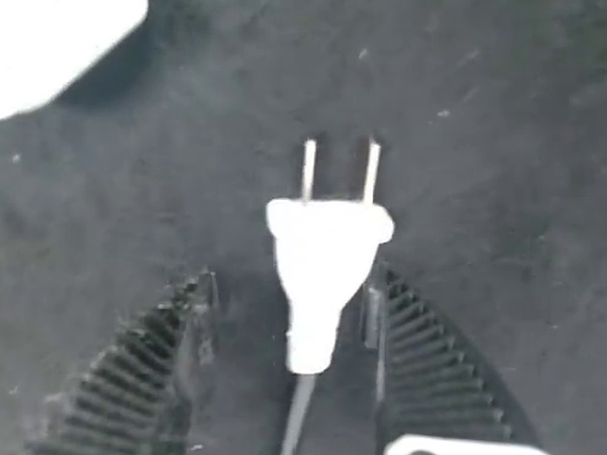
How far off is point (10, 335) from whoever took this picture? 118 mm.
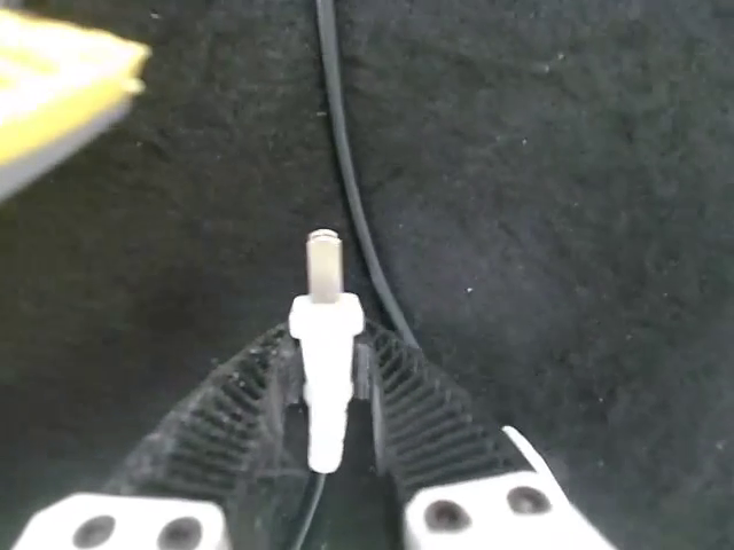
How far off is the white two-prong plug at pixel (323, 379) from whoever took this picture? 113 mm.
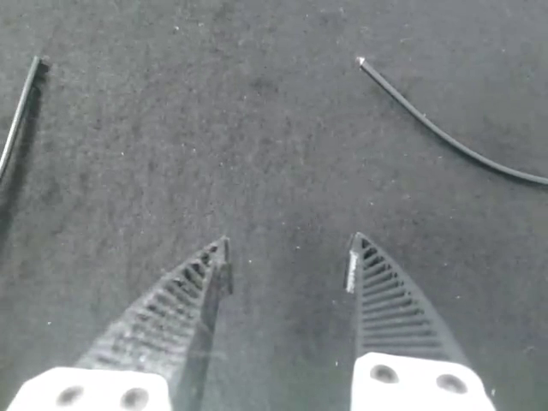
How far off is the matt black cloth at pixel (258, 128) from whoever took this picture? 177 mm.
